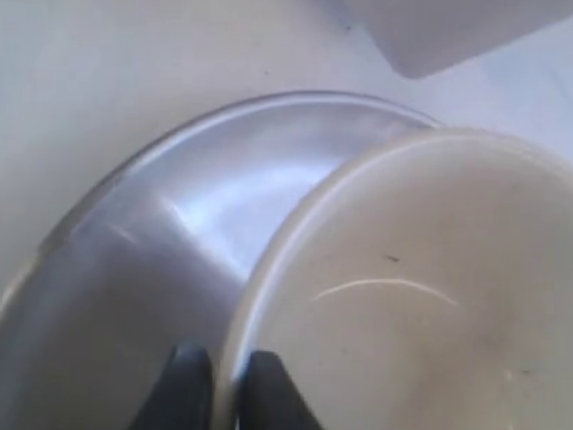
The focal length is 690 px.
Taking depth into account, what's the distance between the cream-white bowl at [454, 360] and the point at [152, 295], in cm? 8.0 centimetres.
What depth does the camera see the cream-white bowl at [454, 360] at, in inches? 7.2 inches.
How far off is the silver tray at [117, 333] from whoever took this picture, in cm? 17.6 centimetres.
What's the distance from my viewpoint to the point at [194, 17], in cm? 22.1 centimetres.
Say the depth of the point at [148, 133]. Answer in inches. 7.9 inches.
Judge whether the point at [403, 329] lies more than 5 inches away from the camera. Yes.
